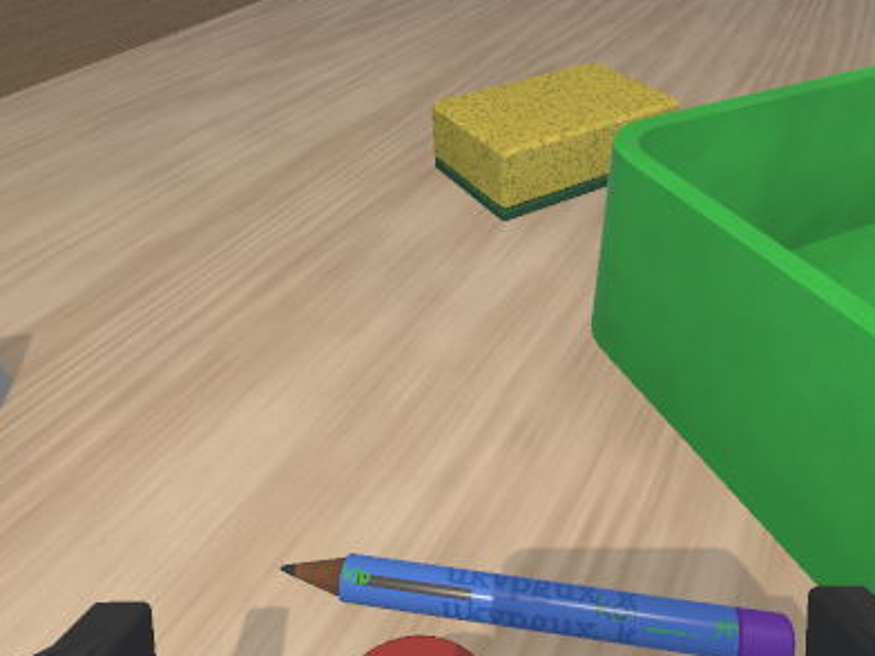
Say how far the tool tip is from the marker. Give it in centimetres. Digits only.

5.7

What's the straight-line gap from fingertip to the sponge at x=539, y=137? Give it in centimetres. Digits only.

23.5

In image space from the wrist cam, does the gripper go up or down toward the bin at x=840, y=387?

up

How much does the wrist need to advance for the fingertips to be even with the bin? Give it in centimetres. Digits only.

4.5

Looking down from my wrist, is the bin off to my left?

no

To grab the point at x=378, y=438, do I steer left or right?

left

